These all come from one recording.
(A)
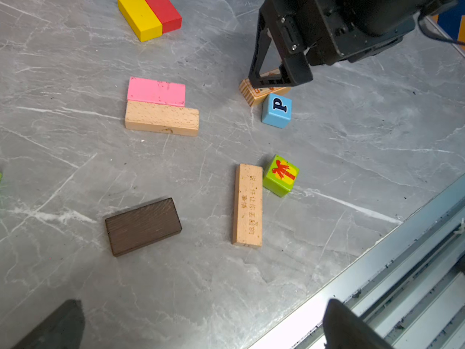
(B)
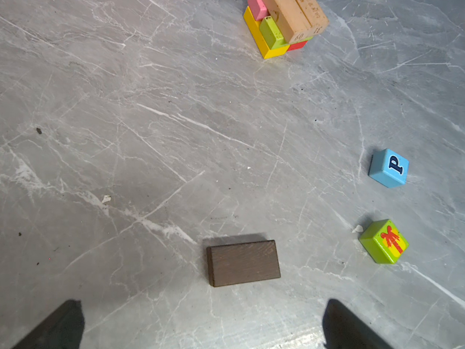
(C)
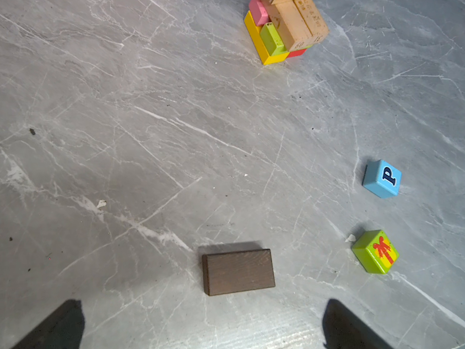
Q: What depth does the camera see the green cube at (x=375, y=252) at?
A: 241 millimetres.
